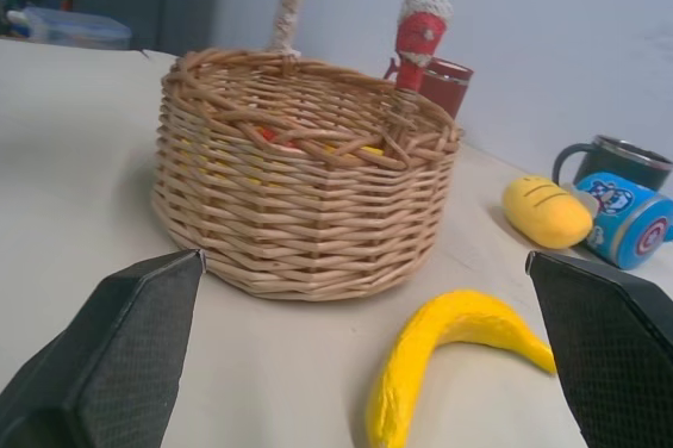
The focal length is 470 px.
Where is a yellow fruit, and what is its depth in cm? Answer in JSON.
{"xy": [542, 209], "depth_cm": 42.4}
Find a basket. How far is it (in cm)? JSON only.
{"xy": [304, 169], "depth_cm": 22.4}
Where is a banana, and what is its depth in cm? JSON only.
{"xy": [467, 316], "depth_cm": 25.0}
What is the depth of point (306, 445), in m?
0.190
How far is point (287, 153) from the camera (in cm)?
21.9
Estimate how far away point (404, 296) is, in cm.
30.2
